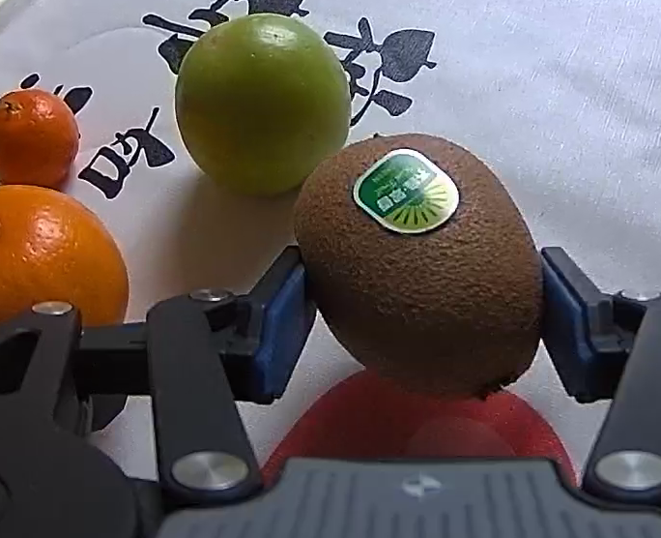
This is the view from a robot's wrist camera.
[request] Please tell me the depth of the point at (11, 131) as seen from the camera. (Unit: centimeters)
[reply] 22.6 cm.
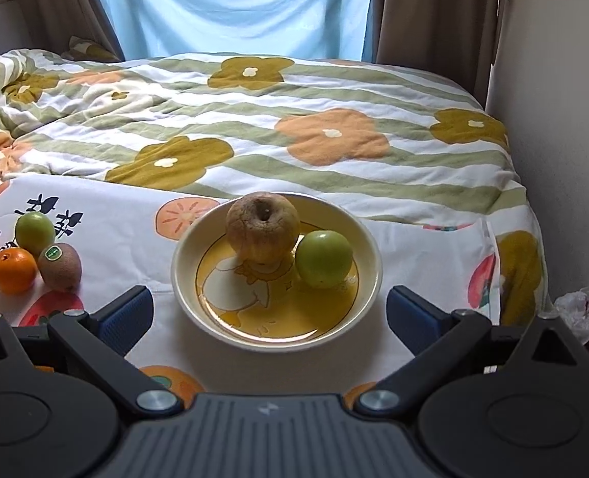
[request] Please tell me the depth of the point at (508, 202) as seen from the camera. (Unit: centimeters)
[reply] 70.8 cm.
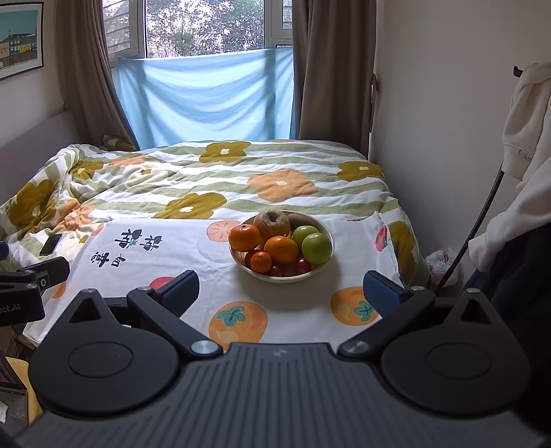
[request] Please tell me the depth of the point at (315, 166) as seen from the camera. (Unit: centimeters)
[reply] 123.7 cm.
